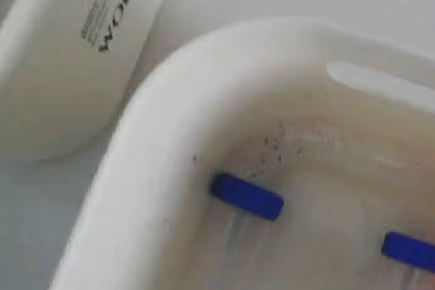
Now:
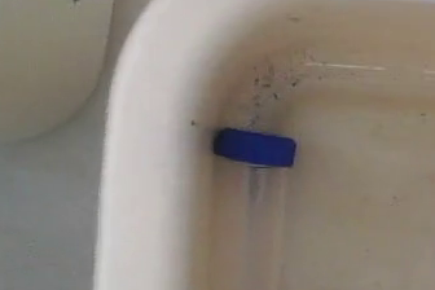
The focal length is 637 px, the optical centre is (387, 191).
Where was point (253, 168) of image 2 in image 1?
[239, 214]
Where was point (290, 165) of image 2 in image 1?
[274, 219]
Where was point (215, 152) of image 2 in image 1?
[211, 191]
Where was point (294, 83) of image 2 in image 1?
[299, 151]
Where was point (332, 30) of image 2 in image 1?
[339, 112]
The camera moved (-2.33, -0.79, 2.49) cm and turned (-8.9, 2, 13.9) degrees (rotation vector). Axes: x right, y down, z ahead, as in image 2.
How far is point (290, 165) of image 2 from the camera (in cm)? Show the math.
Match in image 1: (274, 219)
Lens distortion: small
Corrected for the turn = (274, 219) rotated by (8.9, -2, -13.9) degrees = (249, 150)
Parallax in x = 249 - 290 = -41 px
Pixels from centre = 249 - 387 = -138 px
Depth = (focal length · move right - pixels from centre · move ahead) / parallax = (637 · (-2.33) - (-138) · 2.49) / (-41) = (-1484.21 - (-343.62)) / (-41) = -1140.59 / (-41) = 27.8 cm
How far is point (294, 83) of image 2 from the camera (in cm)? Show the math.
Match in image 1: (299, 151)
Lens distortion: small
Corrected for the turn = (299, 151) rotated by (8.9, -2, -13.9) degrees = (255, 76)
Parallax in x = 255 - 294 = -39 px
Pixels from centre = 255 - 387 = -132 px
Depth = (focal length · move right - pixels from centre · move ahead) / parallax = (637 · (-2.33) - (-132) · 2.49) / (-39) = (-1484.21 - (-328.68)) / (-39) = -1155.53 / (-39) = 29.6 cm
